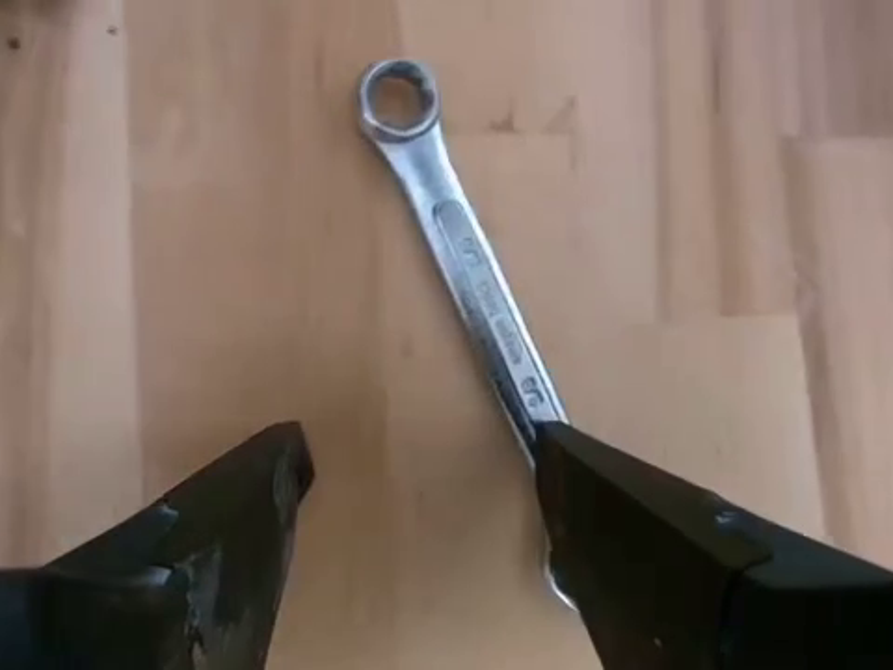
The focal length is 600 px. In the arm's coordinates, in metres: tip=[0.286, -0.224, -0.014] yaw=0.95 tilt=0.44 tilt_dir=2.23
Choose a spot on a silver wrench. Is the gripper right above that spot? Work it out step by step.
Silver wrench: pixel (467, 280)
Going straight down, the gripper lands at: (418, 444)
Gap right in the picture ≈ 0.007 m
Gap up in the picture ≈ 0.028 m
Picture right, in the arm's axes = (cos(yaw), sin(yaw)) = (cos(0.95), sin(0.95)) = (0.582, 0.813)
Picture up, in the arm's axes = (-sin(yaw), cos(yaw)) = (-0.813, 0.582)
Move = gap right × picture right + gap up × picture up = 0.007 × (0.582, 0.813) + 0.028 × (-0.813, 0.582) = (-0.019, 0.022) m
Goal = tip + move = (0.286, -0.224) + (-0.019, 0.022) = (0.267, -0.202) m
Distance to move = √((-0.019)² + 0.022²) = 0.029 m
Lined up (within 0.02 m)? 0.029 ≥ 0.02, so no
